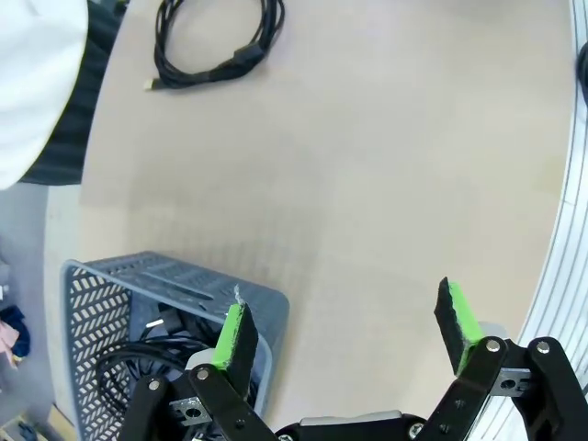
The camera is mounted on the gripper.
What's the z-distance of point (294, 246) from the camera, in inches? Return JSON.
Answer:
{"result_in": 14.0}
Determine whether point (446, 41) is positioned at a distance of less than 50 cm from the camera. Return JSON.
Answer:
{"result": true}
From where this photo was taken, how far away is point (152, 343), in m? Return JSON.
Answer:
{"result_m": 0.331}
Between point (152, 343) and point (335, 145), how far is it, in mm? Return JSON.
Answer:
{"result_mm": 292}
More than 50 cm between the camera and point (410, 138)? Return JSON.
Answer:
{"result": false}
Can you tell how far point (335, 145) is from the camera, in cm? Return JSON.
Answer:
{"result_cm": 33.8}
